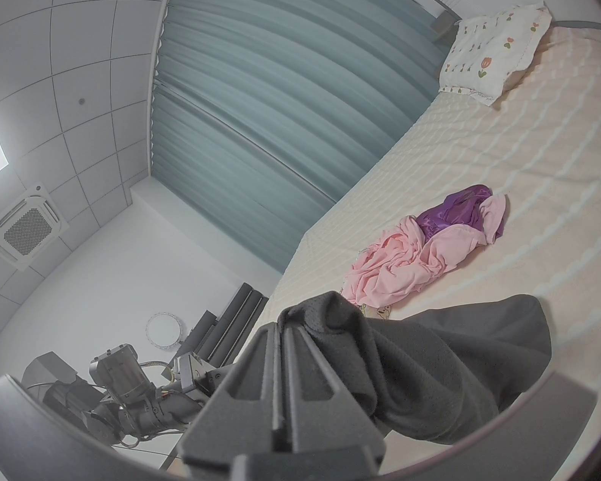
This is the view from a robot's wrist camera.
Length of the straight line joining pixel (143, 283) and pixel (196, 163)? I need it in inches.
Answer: 73in
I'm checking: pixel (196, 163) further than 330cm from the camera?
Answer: No
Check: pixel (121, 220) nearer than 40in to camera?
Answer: No
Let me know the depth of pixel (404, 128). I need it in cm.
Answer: 127cm
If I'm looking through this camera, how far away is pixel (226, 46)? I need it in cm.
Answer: 113cm
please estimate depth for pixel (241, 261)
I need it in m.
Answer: 2.89m
